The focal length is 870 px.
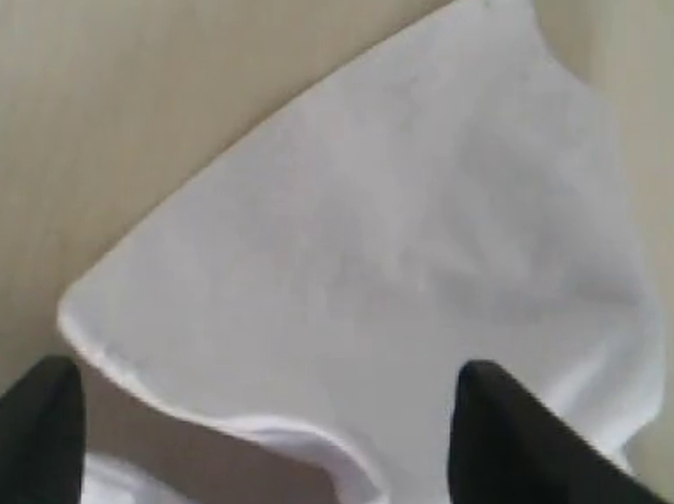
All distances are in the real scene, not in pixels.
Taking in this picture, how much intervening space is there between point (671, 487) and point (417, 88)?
6.16 inches

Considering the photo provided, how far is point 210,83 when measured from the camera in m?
0.194

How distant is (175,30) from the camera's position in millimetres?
189

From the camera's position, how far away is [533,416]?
0.101 m

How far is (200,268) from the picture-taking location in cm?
19.3

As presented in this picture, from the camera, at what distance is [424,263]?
228 mm

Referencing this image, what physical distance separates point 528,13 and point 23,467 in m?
0.205

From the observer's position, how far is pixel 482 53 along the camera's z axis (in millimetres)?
238

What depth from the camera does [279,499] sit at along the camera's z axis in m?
0.207

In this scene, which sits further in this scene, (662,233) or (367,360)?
(662,233)

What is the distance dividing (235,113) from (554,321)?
9.7 centimetres

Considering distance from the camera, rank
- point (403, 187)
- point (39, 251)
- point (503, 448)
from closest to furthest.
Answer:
point (503, 448), point (39, 251), point (403, 187)

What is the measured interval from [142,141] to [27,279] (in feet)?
0.124

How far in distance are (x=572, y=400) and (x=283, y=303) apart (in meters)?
0.073

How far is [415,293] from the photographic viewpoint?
0.731 feet

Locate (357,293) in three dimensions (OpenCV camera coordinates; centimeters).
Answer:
(0.5, 1.0, 21.5)

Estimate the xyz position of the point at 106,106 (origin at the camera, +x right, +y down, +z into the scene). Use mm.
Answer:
(-49, -31, 181)

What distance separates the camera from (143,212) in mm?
186

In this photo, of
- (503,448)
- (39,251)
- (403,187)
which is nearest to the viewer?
(503,448)

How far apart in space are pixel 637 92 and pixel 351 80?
0.363 ft

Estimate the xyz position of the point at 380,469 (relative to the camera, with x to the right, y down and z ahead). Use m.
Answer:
(0.009, 0.047, 0.193)

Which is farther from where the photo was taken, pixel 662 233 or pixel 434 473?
pixel 662 233
